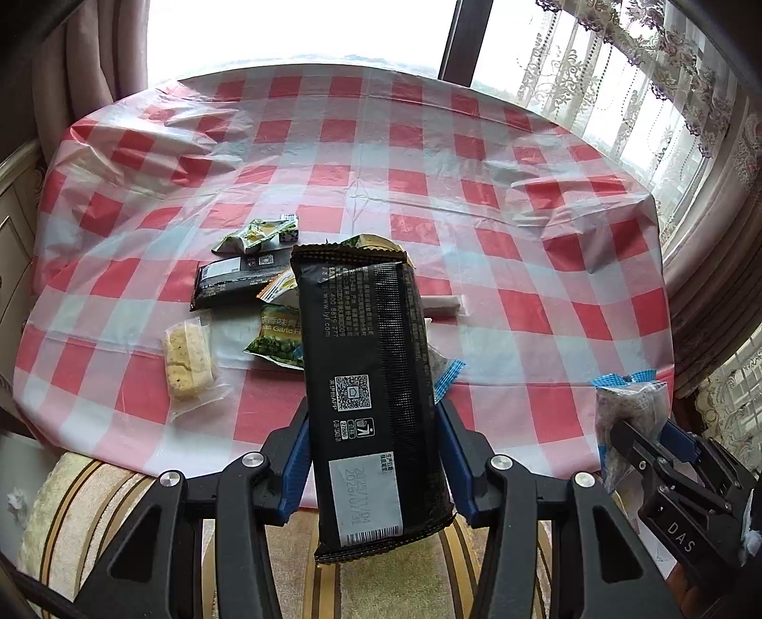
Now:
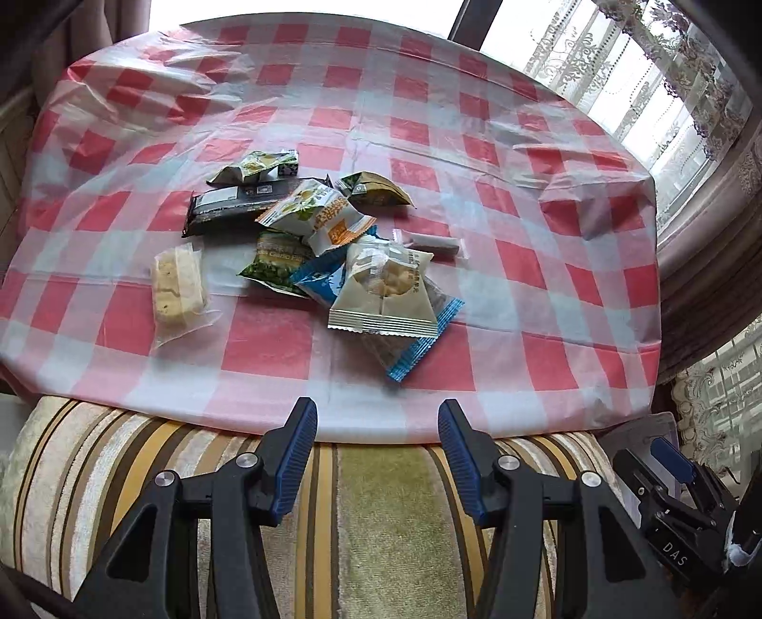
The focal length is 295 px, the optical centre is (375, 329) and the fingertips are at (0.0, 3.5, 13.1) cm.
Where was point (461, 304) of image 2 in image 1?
[462, 366]
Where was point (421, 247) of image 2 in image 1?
[422, 309]
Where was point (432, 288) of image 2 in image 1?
[432, 353]
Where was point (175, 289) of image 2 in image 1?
[186, 364]
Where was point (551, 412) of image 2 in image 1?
[557, 463]
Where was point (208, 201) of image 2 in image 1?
[213, 274]
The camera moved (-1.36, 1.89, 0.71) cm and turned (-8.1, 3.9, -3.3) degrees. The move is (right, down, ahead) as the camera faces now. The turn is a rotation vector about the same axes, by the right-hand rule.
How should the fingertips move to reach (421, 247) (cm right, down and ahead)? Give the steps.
Same point in image 1: (422, 309)
Lens distortion: too large to triangulate
Depth ≈ 23.6 cm
Right of the camera ≈ 3.8 cm
Down from the camera ≈ -6.8 cm
From the fingertips = (right, down, depth) - fingertips = (3.8, -6.8, 23.6) - (0.0, 3.5, 13.1) = (3.8, -10.3, 10.5) cm
Is that point where the fingertips would close? no
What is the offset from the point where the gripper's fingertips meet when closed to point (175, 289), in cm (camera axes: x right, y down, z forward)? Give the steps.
Same point in image 1: (186, 364)
Lens distortion: too large to triangulate
Depth ≈ 16.1 cm
Right of the camera ≈ -13.3 cm
Down from the camera ≈ -2.6 cm
From the fingertips = (right, down, depth) - fingertips = (-13.3, -2.6, 16.1) - (0.0, 3.5, 13.1) = (-13.3, -6.1, 3.0) cm
Is that point where the fingertips would close? no
